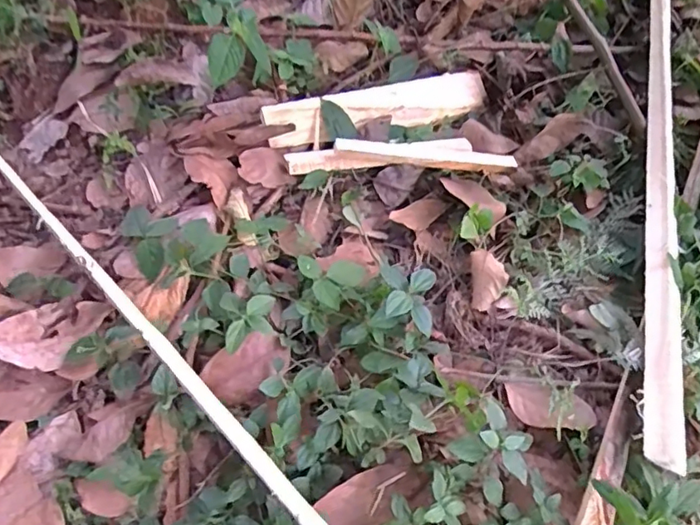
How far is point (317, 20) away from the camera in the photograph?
0.898 meters

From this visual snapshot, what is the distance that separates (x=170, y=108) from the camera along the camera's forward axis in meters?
0.810

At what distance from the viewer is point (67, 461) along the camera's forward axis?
23.75 inches

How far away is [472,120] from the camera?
803 mm

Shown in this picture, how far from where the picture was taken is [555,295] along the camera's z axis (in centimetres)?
65.9

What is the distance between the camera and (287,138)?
77.6 cm

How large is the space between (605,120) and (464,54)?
0.239m

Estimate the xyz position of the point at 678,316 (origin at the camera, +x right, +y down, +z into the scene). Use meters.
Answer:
(0.349, 0.057, 0.581)

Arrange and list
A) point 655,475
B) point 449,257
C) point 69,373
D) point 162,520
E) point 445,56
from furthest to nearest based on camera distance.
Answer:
point 445,56, point 449,257, point 69,373, point 162,520, point 655,475

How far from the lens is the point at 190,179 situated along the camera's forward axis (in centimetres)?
75.9

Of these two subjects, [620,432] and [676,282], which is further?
[676,282]

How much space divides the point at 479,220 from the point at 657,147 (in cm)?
25.9

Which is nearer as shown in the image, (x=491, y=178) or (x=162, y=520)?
(x=162, y=520)

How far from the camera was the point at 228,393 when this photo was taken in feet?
2.055

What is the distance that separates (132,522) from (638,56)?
91.5cm

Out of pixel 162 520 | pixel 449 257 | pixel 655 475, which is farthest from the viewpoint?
pixel 449 257

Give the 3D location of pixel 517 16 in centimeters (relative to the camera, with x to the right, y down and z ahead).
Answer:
(29.4, -43.1, 97.7)

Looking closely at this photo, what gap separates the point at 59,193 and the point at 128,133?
12.3cm

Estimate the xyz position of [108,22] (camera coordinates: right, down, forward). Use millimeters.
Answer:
(-362, -361, 883)

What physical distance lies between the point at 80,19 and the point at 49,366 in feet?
1.830

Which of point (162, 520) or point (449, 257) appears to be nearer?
point (162, 520)

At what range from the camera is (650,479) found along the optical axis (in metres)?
0.511

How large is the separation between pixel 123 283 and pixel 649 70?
0.777 m
